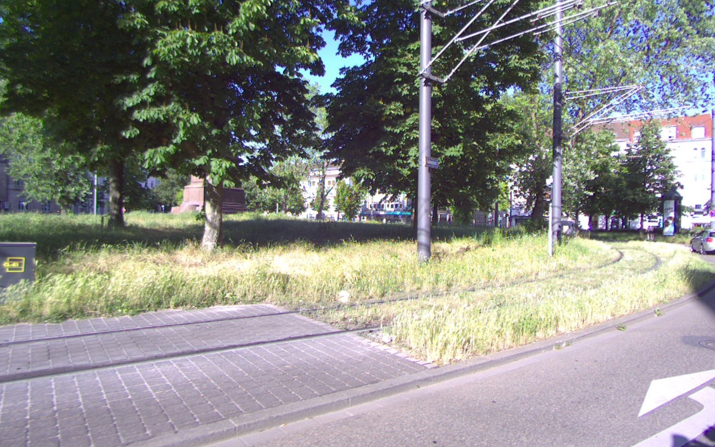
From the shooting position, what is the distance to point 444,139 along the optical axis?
18.3m

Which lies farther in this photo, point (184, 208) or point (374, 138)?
point (184, 208)

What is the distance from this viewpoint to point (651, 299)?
8.82 metres

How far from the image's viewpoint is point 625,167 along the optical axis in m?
61.2

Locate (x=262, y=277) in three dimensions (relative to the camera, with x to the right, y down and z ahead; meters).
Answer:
(-1.89, 1.02, 8.76)

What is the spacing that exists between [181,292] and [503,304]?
5261 millimetres

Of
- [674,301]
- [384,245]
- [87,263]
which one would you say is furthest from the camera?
[384,245]

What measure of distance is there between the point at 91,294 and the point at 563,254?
588 inches

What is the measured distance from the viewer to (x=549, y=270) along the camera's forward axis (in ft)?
43.9

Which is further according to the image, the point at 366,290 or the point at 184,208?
the point at 184,208

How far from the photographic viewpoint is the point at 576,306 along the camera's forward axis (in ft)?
22.7

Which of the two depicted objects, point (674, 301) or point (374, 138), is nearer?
point (674, 301)

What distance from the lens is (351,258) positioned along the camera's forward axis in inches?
432

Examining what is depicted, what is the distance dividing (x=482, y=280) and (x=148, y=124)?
423 inches

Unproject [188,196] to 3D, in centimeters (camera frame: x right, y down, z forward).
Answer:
(-1459, -221, 3761)

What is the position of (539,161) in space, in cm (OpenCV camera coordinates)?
(1261, -414, 3166)

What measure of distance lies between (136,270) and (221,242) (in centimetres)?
536

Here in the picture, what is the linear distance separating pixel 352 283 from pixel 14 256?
5.82 meters

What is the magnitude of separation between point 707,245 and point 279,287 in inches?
1070

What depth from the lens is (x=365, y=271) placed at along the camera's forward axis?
403 inches

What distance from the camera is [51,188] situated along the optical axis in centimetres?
4699

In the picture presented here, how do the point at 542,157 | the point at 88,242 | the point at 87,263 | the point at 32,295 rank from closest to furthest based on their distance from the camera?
the point at 32,295, the point at 87,263, the point at 88,242, the point at 542,157

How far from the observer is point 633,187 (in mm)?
49836
